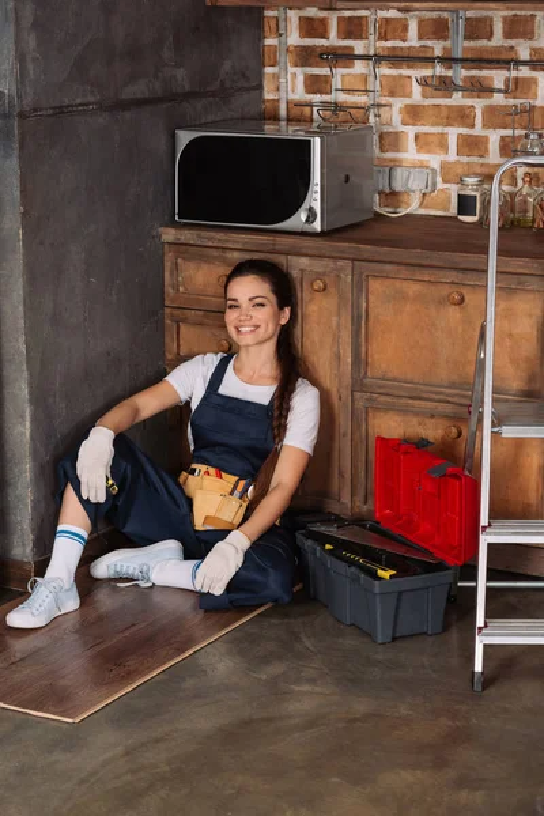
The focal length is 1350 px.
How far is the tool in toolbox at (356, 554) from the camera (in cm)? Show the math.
Edge pixels: (308, 537), (421, 571)
Real span ~ 31.7 cm
Apparent span = sqrt((421 - 308)**2 + (571 - 537)**2) = 118 px
Distance from the camera = focal length * real span / apparent span = 1350 * 31.7 / 118 = 362.7 cm
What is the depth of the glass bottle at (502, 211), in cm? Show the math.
Edge pixels: (502, 188), (502, 228)
Real span ~ 12.2 cm
Apparent span = 228 - 188 = 40 px
Distance from the camera = focal length * real span / apparent span = 1350 * 12.2 / 40 = 411.8 cm
